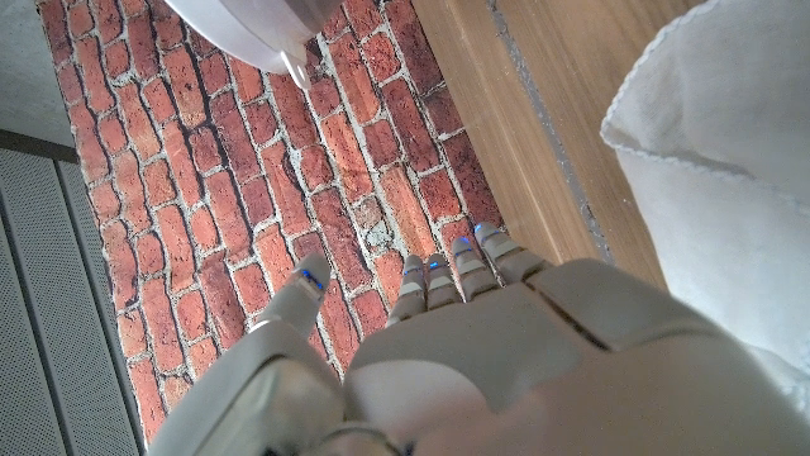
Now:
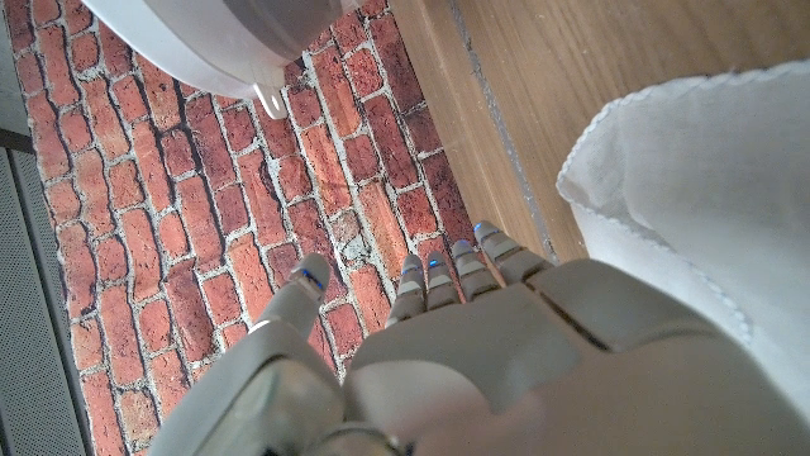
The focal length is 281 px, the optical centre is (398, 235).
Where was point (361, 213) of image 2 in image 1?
[383, 199]
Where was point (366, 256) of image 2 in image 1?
[389, 241]
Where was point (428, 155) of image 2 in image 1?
[449, 136]
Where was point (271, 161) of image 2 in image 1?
[293, 152]
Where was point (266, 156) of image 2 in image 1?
[288, 147]
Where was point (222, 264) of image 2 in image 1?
[250, 254]
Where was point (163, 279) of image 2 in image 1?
[197, 271]
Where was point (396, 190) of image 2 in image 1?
[418, 174]
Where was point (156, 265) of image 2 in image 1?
[190, 258]
